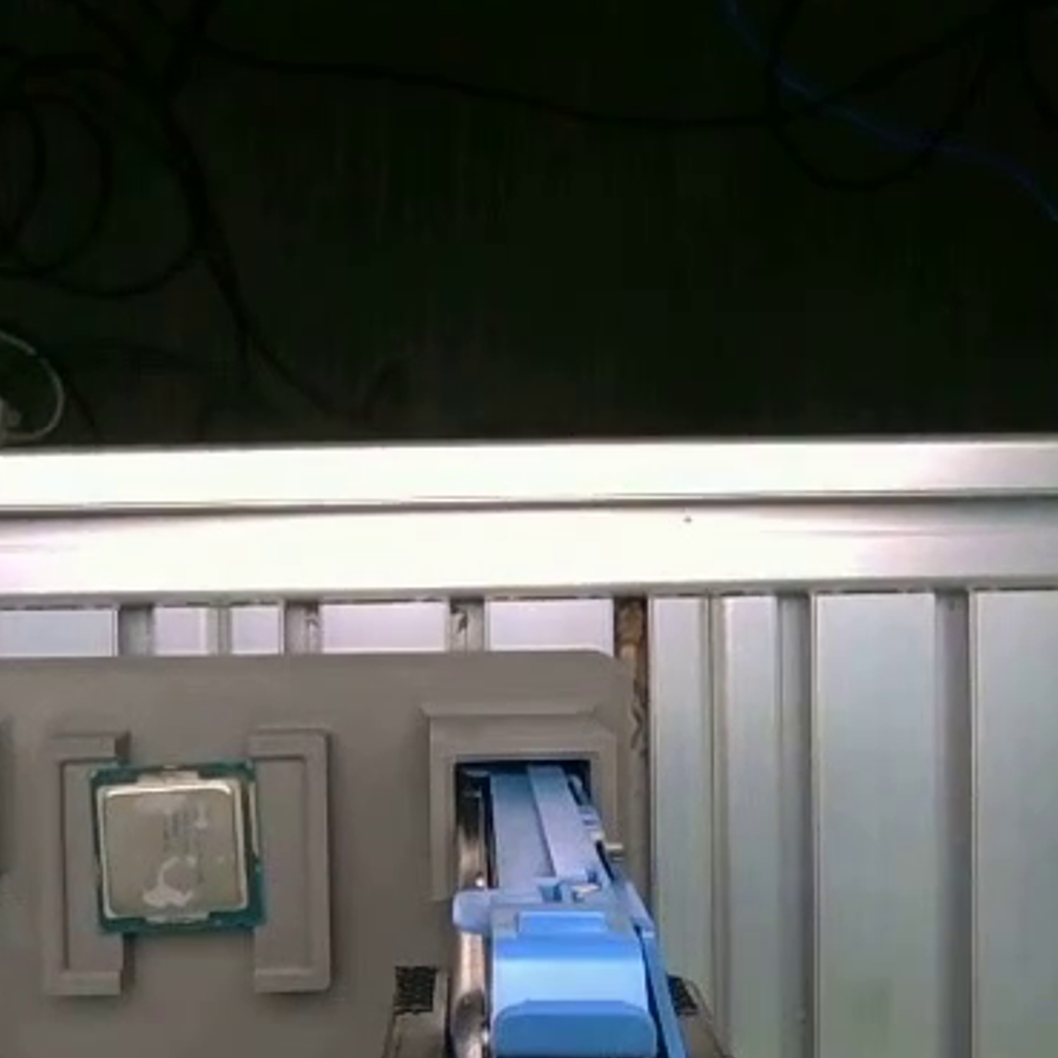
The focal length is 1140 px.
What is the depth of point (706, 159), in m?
1.112
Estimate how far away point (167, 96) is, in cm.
109.4
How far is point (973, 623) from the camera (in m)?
0.281
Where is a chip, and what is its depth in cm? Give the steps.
Position in the image: (176, 824)
Endpoints: (172, 769), (182, 929)
Apparent span = sqrt((182 - 172)**2 + (929 - 769)**2) = 160 px
Physical span ~ 3.7 cm
Distance from the camera = focal length * physical span / apparent span = 1140 * 3.7 / 160 = 26.4 cm
